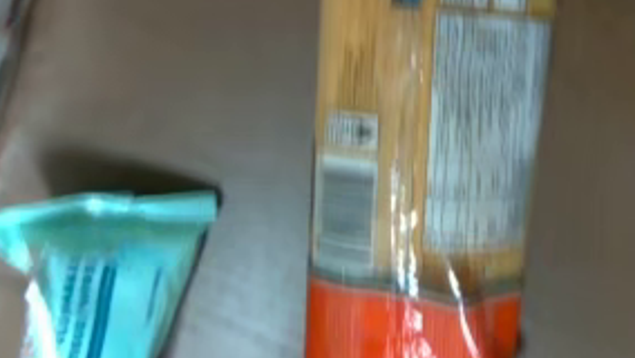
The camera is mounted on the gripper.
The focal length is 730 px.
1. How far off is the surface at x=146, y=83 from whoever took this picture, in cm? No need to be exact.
29 cm
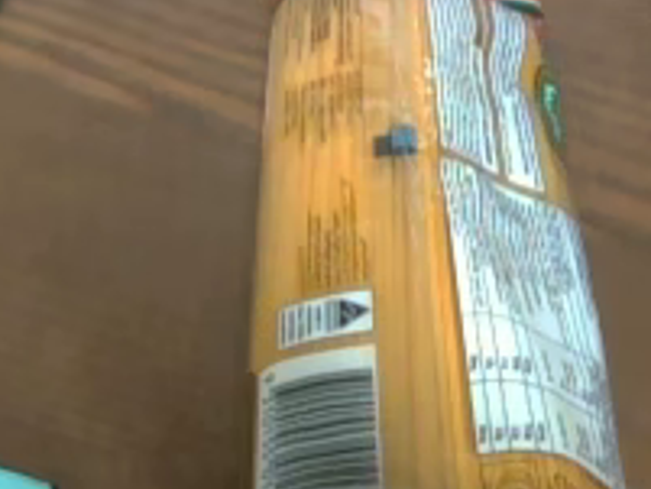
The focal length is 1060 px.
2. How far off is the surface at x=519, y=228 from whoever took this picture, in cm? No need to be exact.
25 cm
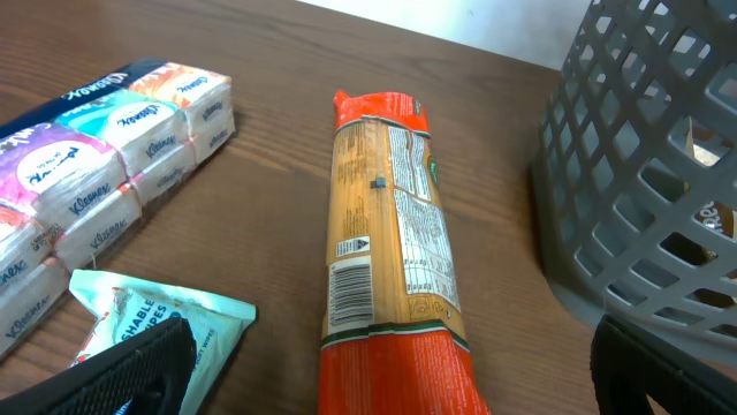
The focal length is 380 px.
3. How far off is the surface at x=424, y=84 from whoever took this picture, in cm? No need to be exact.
44 cm
